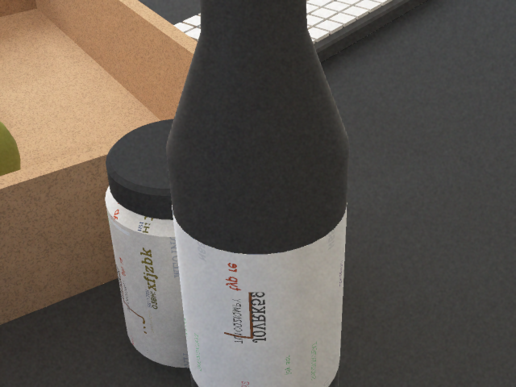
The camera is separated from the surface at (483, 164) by four hundred ninety-seven millimetres.
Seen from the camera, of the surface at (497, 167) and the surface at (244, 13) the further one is the surface at (497, 167).
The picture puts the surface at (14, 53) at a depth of six hundred forty-seven millimetres.
